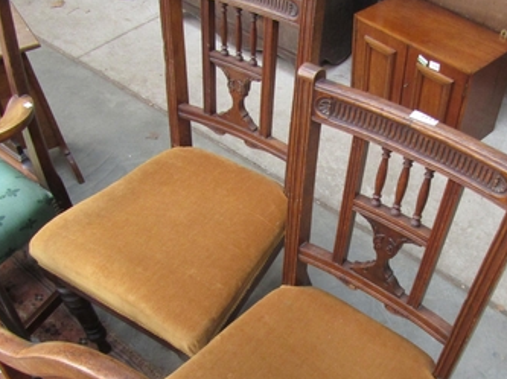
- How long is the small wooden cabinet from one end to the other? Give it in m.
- That's around 0.50 metres.
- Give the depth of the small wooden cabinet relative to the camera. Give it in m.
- I'd say 2.07 metres.
